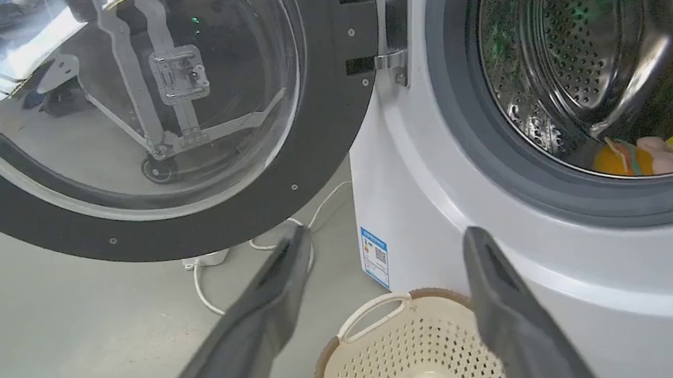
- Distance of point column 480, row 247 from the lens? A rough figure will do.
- Roughly 4 in.
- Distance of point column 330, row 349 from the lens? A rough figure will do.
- Roughly 18 in.
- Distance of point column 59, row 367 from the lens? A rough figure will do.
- Roughly 26 in.
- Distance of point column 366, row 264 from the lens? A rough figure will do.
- Roughly 28 in.
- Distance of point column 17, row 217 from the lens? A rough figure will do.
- Roughly 16 in.
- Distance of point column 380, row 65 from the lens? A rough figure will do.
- Roughly 18 in.
